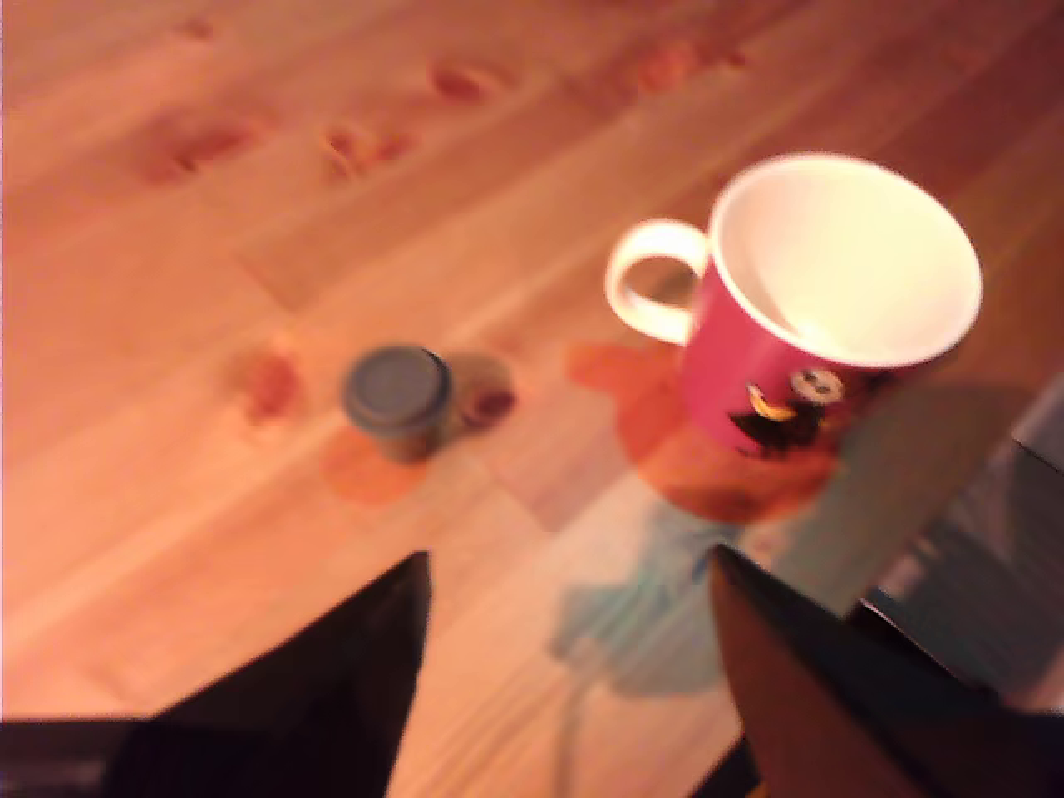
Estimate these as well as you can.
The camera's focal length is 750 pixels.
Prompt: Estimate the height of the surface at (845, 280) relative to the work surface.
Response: roughly 4.1 cm

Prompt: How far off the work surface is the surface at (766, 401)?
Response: roughly 4.7 cm

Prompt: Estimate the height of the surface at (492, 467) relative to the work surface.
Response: roughly 0.0 cm

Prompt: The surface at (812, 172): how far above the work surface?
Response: roughly 7.8 cm

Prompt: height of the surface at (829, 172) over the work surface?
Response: roughly 7.9 cm

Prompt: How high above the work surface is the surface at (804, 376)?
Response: roughly 6.8 cm

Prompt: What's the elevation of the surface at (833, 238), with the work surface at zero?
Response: roughly 5.5 cm

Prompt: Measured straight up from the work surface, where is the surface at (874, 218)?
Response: roughly 6.9 cm

